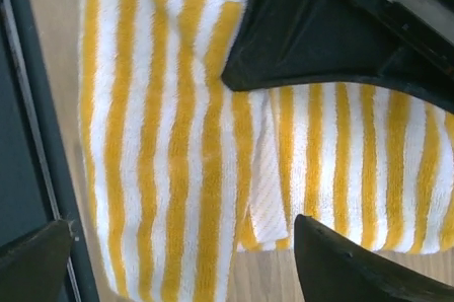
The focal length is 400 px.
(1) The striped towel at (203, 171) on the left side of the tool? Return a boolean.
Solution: false
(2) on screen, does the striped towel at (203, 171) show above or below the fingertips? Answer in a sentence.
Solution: In the photo, the striped towel at (203, 171) is above the fingertips.
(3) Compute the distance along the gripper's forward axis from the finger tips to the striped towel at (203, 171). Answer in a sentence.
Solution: Along where the gripper points, the separation between its tips and the striped towel at (203, 171) is 0.058 metres.
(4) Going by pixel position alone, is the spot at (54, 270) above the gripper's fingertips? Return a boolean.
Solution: False.
